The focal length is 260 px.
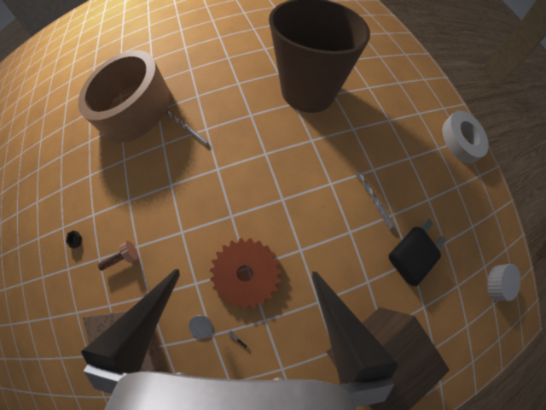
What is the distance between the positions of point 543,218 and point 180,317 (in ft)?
6.729

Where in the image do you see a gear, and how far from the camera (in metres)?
[233, 282], 0.201 metres

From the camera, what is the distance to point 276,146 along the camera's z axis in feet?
0.795

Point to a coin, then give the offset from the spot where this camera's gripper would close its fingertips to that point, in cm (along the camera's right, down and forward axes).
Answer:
[200,326], offset (-4.0, 5.3, 1.7)

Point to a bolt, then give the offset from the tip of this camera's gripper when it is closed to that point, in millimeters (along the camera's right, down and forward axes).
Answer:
(237, 339), offset (-8, 61, 13)

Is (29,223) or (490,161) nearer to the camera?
(29,223)

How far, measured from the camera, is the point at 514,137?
118.3cm

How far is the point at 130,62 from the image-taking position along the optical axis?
0.230 meters

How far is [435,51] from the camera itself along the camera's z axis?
1340 millimetres

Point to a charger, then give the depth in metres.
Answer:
(416,254), 0.197 metres

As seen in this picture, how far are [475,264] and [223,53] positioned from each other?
1.236ft

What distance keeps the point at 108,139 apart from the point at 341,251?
271 millimetres

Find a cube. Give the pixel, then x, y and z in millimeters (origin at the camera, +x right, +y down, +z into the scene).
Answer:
[409, 355], at (93, 101, 138)

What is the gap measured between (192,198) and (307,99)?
141mm

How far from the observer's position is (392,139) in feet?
0.811

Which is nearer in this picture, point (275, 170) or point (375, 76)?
point (275, 170)

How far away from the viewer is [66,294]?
0.655ft

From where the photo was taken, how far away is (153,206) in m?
0.226

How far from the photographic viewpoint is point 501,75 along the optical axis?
3.991 feet

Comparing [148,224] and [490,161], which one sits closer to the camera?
[148,224]

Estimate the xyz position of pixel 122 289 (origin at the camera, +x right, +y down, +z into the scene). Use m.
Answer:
(-0.140, 0.079, 0.205)

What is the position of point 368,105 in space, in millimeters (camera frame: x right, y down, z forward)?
(105, -109, 258)
